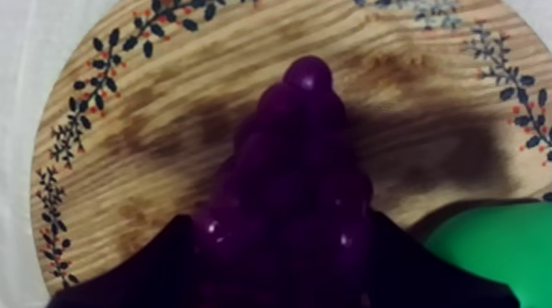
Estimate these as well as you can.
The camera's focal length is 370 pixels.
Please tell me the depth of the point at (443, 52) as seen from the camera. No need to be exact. 5 in
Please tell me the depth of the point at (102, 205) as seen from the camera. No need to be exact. 7 in
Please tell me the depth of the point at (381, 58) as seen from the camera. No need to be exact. 6 in
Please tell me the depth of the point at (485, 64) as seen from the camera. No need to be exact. 5 in
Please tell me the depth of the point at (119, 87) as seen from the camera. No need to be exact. 7 in
